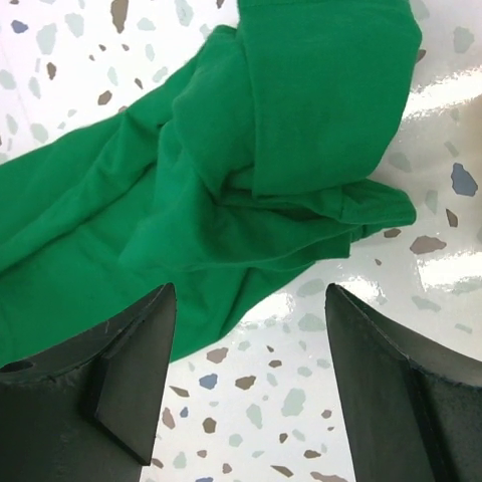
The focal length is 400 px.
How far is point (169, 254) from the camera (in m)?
0.19
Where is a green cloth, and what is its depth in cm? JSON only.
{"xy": [116, 223], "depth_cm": 31.5}
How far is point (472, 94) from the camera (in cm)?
22.5
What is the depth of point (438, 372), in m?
0.07
